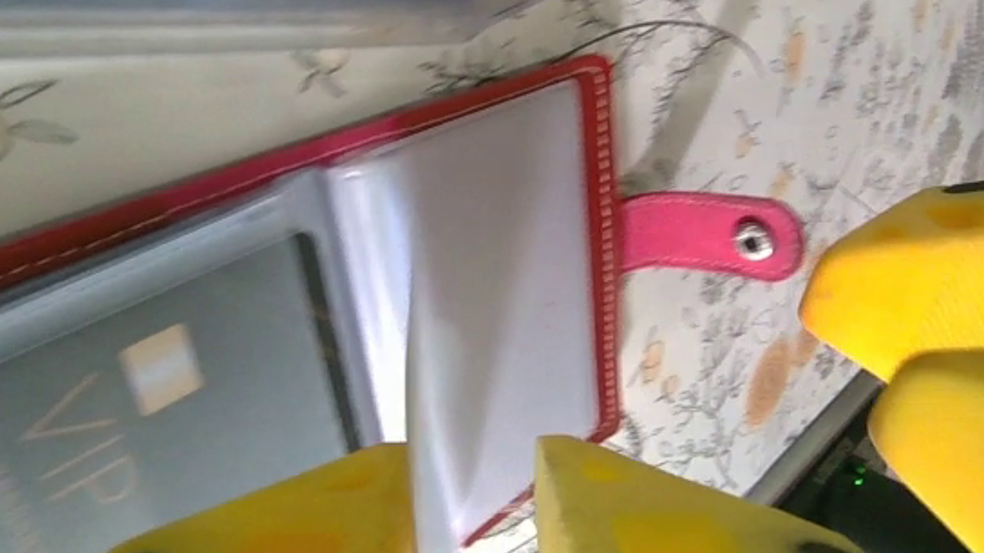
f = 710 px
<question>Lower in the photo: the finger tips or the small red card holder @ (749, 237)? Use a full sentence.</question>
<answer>The finger tips are lower in the photo.</answer>
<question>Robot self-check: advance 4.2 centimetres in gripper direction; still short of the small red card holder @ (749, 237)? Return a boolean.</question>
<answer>true</answer>
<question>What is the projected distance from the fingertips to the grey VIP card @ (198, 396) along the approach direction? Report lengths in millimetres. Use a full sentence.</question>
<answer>The gripper's remaining advance to be level with the grey VIP card @ (198, 396) is 9 millimetres.</answer>
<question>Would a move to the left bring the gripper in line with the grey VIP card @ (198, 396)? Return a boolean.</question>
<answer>true</answer>
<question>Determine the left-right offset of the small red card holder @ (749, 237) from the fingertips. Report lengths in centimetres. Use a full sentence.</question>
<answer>Measured sideways from the fingers, the position of the small red card holder @ (749, 237) is 6.8 centimetres right.</answer>
